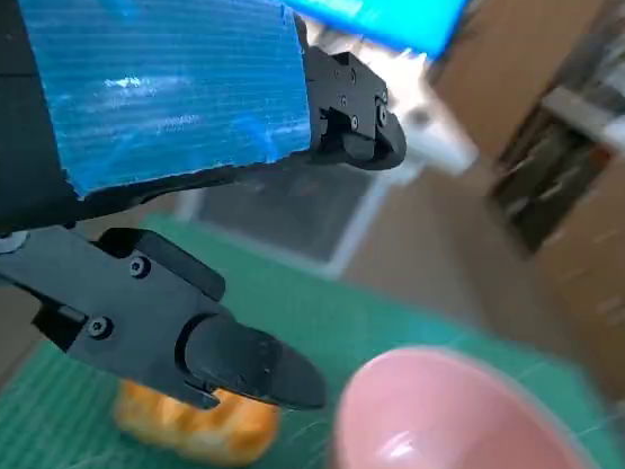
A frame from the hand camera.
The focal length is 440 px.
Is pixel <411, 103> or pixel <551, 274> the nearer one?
pixel <411, 103>

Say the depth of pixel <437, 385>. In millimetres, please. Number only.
335

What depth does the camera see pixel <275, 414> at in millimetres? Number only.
308

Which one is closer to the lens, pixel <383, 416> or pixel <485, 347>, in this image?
pixel <383, 416>

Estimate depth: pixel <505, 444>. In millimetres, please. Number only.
329

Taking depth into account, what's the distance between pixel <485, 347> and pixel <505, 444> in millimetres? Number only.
212

